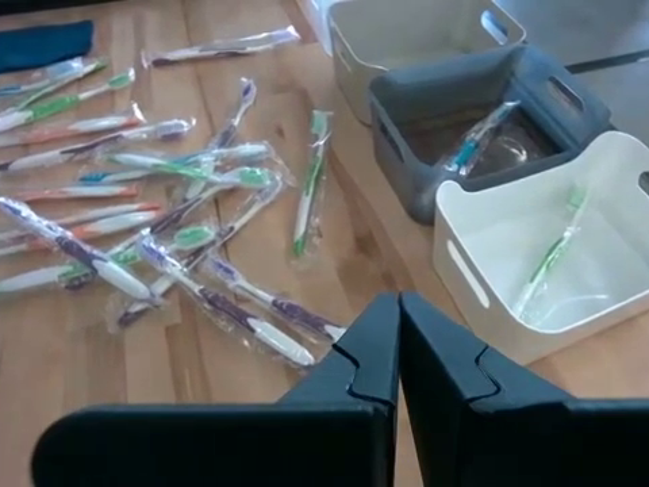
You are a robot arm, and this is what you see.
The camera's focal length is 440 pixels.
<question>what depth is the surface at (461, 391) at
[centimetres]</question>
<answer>Roughly 6.1 cm.</answer>
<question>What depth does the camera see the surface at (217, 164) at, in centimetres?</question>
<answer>Roughly 44.9 cm.</answer>
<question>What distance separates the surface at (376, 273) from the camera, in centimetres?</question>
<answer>Roughly 37.8 cm.</answer>
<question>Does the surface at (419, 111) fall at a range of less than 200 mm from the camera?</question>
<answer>Nope.</answer>
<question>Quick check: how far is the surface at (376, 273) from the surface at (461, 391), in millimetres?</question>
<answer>Roughly 317 mm.</answer>
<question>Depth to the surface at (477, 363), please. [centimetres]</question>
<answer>Roughly 6.7 cm.</answer>
